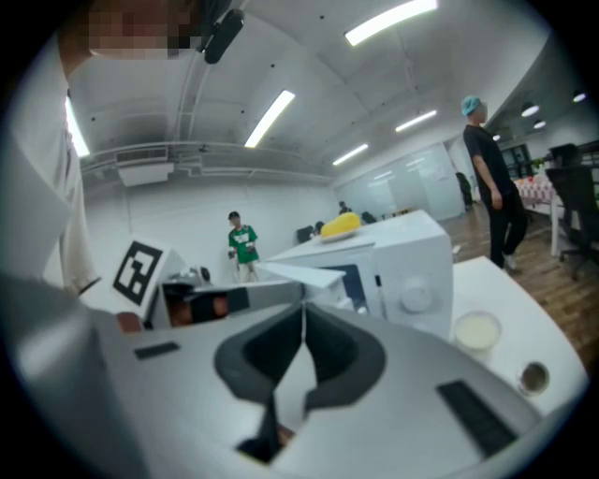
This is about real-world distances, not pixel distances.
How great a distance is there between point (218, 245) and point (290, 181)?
3123 mm

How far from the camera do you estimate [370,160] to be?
4.457 m

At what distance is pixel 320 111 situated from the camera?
9.404ft

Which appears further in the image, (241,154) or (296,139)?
(296,139)

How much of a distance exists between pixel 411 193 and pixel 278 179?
4.280 m

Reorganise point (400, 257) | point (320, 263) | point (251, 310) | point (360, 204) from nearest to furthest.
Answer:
point (251, 310), point (400, 257), point (320, 263), point (360, 204)

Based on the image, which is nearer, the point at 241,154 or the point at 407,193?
the point at 241,154

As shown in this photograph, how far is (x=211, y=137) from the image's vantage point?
2491 mm

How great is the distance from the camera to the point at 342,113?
120.89 inches

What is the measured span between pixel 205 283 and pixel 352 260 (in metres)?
0.222

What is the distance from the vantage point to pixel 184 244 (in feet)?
7.415

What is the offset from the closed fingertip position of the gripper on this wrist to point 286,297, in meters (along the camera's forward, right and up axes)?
(0.027, -0.009, -0.008)

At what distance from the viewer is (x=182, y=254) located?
2.189 m

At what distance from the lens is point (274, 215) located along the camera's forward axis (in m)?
3.868

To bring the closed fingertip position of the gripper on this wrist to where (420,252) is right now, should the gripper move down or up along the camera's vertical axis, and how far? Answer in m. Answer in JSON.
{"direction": "up", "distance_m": 0.035}

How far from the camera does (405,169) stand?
371.9 centimetres

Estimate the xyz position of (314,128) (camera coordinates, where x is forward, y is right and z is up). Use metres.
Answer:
(3.501, 0.359, 3.146)

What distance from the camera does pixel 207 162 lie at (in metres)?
2.649

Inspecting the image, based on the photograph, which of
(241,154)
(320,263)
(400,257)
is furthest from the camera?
(241,154)

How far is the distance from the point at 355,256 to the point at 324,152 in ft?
18.971

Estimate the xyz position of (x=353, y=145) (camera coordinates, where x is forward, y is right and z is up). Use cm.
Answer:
(444.9, 184.4, 333.1)

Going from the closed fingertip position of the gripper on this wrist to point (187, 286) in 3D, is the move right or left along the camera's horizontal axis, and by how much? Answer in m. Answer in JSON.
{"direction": "left", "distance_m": 0.089}

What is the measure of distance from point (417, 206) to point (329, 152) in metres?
3.709

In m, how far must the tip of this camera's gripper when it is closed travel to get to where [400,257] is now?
0.141

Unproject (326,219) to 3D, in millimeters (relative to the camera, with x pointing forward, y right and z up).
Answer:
(5409, 919, 686)

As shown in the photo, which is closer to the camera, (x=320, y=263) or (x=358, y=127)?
(x=320, y=263)

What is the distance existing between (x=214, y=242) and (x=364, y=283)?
3.118 m
